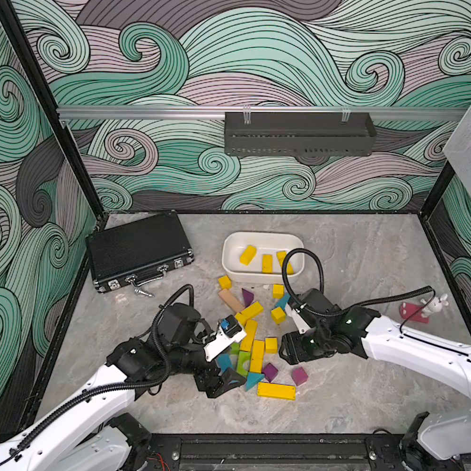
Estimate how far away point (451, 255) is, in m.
1.137
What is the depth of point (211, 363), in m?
0.660
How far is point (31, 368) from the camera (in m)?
0.894
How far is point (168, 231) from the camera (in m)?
1.129
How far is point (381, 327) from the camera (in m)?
0.571
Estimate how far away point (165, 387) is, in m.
0.847
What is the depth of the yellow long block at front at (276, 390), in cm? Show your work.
Endpoints: (257, 389), (296, 392)
True size ≈ 9.5 cm
Size in pixels = sqrt((296 - 257)^2 + (392 - 389)^2) = 39 px
Focal length ≈ 340 px
Distance from the camera = focal length * true size / size in pixels = 340 * 9.5 / 39 = 82.8 cm
